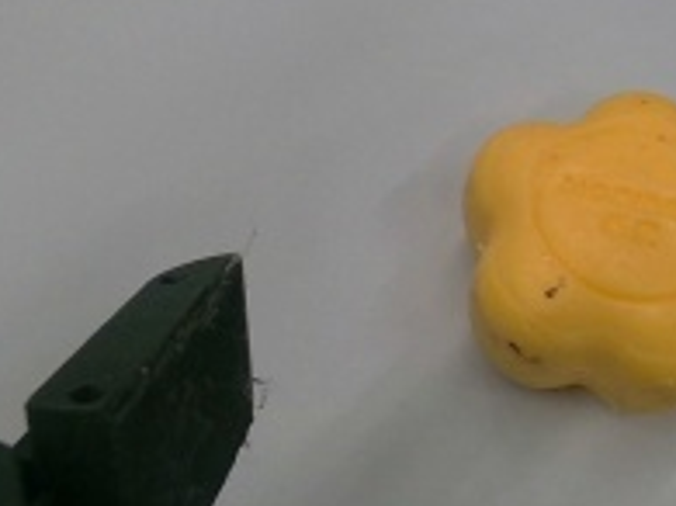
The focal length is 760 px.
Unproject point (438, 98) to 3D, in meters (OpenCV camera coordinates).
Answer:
(0.026, -0.039, 0.191)

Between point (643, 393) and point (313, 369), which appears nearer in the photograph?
point (643, 393)

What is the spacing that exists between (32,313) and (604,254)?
0.12 m

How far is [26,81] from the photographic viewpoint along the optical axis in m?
0.21

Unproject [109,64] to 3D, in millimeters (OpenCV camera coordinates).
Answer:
(-59, -50, 207)

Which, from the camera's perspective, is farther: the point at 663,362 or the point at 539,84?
the point at 539,84

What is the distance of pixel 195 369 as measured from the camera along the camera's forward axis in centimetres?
8.3

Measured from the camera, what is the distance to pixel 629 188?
135 mm

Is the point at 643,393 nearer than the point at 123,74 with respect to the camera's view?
Yes

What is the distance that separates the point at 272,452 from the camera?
0.509ft

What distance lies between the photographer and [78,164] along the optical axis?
193 mm

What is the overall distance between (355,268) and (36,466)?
0.351 ft

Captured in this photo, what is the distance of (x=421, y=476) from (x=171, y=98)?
11.4cm

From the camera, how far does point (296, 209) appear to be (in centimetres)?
18.1

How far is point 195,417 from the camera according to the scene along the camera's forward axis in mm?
83

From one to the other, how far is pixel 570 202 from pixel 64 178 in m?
0.12

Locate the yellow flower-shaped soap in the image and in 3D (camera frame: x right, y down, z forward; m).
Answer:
(629,247), at (0.052, -0.001, 0.130)

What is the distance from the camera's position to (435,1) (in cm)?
20.6
